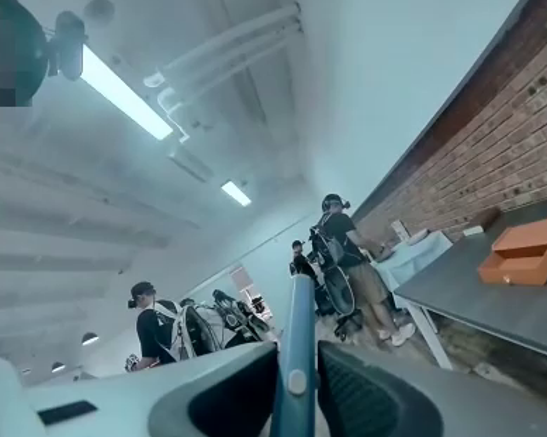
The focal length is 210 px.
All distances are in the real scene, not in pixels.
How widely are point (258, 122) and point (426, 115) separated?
7.640 ft

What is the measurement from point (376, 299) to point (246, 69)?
103.05 inches

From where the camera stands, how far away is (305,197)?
4.947 m

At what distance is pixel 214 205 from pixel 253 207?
92.0 centimetres

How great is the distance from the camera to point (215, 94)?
2164mm

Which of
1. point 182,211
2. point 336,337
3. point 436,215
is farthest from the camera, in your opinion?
point 182,211

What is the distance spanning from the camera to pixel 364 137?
1.699m

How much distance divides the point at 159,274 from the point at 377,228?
520.7cm

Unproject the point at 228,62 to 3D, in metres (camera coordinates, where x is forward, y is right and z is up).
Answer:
(1.555, -0.389, 1.279)

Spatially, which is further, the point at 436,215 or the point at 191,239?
the point at 191,239

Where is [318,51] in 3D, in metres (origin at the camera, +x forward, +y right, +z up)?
(1.509, 0.334, 1.397)

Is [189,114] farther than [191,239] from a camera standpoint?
No

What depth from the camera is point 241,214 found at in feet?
16.740

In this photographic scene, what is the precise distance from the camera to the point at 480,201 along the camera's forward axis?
3.157ft

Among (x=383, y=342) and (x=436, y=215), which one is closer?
(x=436, y=215)

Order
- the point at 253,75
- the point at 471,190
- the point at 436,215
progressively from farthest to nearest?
the point at 253,75 → the point at 436,215 → the point at 471,190

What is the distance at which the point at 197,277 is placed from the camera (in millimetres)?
5032

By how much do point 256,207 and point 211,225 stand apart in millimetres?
1200

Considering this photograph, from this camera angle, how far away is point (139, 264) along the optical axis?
4.949 meters

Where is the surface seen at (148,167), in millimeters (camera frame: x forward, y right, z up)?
(2783, -1749, 725)

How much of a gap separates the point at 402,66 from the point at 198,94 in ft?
5.093

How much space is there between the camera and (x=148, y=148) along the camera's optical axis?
2491 mm

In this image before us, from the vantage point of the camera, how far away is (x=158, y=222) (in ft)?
13.613
